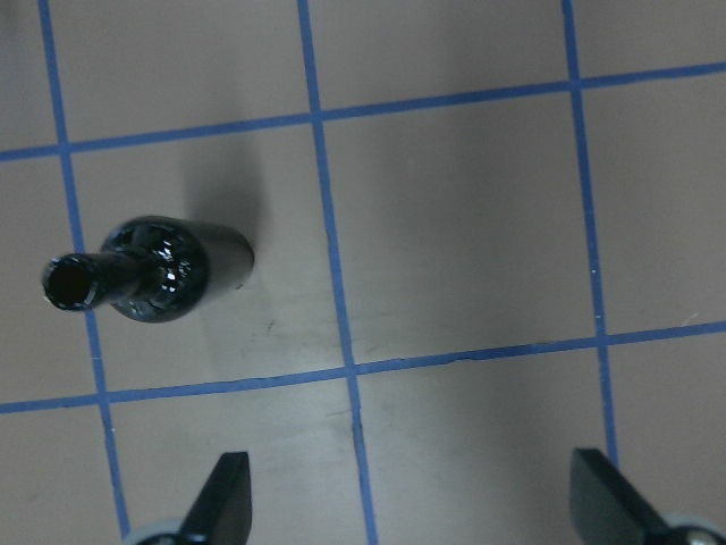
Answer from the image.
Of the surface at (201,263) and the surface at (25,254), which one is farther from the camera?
surface at (25,254)
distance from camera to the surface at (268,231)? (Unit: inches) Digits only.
19.5
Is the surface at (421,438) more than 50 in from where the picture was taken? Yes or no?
No
